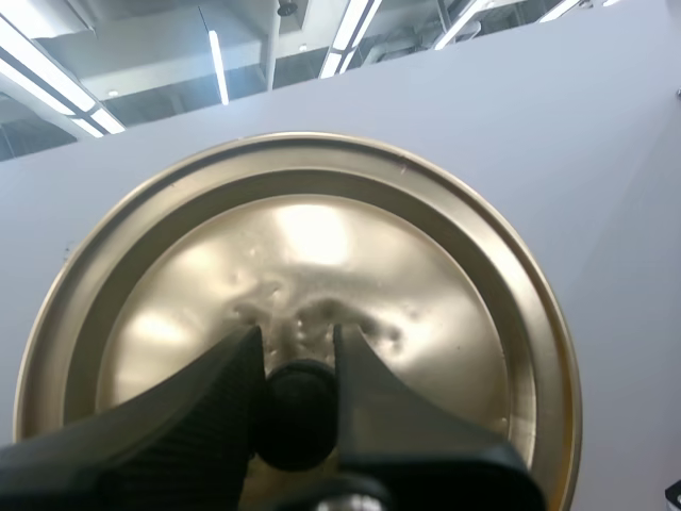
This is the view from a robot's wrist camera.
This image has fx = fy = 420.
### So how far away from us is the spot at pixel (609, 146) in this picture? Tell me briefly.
58.4 centimetres, roughly.

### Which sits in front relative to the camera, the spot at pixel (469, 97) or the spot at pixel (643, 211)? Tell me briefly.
The spot at pixel (469, 97).

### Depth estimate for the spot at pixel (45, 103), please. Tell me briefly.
125.9 centimetres, roughly.

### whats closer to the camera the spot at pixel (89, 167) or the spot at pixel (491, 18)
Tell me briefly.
The spot at pixel (89, 167).

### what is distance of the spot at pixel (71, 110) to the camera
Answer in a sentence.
The camera is 129.7 centimetres from the spot at pixel (71, 110).

